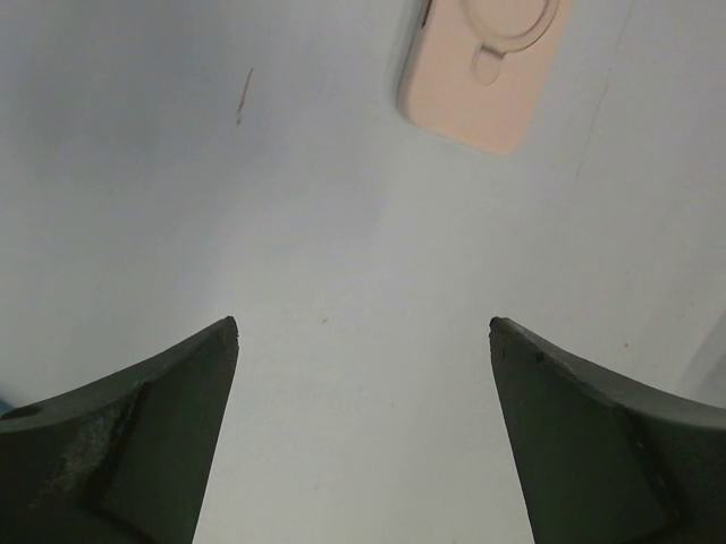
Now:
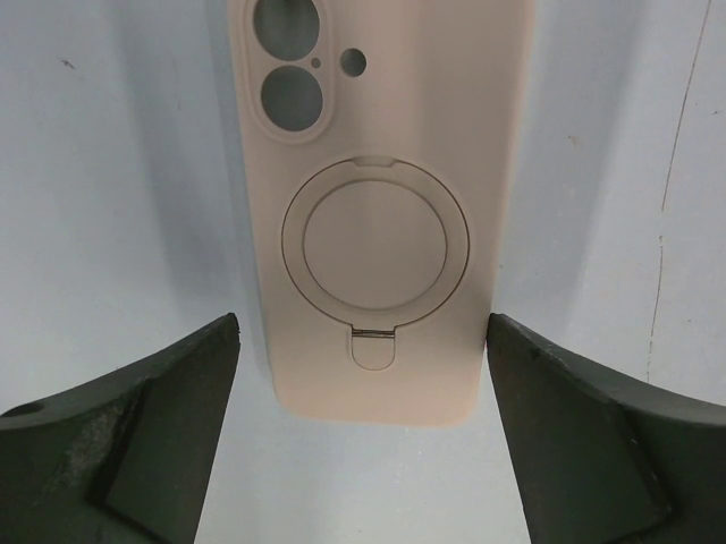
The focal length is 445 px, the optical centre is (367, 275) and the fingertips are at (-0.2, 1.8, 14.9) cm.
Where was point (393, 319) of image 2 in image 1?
[507, 46]
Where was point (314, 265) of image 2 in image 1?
out of view
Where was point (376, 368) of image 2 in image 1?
[483, 84]
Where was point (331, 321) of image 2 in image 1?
[472, 35]
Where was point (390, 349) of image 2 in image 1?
[497, 71]
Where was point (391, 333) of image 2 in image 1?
[501, 56]
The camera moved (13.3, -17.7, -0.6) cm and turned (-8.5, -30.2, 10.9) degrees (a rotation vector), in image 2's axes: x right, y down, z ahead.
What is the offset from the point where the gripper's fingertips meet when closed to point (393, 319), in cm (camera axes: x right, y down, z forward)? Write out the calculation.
In image 1: (507, 46)
Lens distortion: small
With the camera's turn undone = (507, 46) rotated by (8.5, 30.2, -10.9) degrees = (807, -230)
Parallax in y = -230 - 319 = -549 px
Pixels from centre = -230 - 275 = -505 px
Depth = (focal length × move down - pixels from centre × move ahead) / parallax = (445 × (-17.7) - (-505) × (-0.6)) / (-549) = (-7876.5 - 303) / (-549) = -8179.5 / (-549) = 14.9 cm
Right of the camera = (x - centre x) × depth / focal length = (393 - 367) × 14.9 / 445 = 0.9 cm
Down from the camera = (y - centre y) × depth / focal length = (319 - 275) × 14.9 / 445 = 1.5 cm
Offset = (right, down, depth) - fingertips = (0.9, 1.5, 14.9) - (-0.2, 1.8, 14.9) = (1.1, -0.3, 0.0) cm
Would the fingertips close on that exact spot? yes
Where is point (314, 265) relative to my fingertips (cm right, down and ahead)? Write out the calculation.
In image 1: out of view, so can't triangulate
Depth ≈ 14.1 cm
Right of the camera = (x - centre x) × depth / focal length = (314 - 367) × 14.1 / 445 = -1.7 cm
Down from the camera = (y - centre y) × depth / focal length = (265 - 275) × 14.1 / 445 = -0.3 cm
Offset = (right, down, depth) - fingertips = (-1.7, -0.3, 14.1) - (-0.2, 1.8, 14.9) = (-1.5, -2.1, -0.8) cm
Would the fingertips close on that exact spot? no
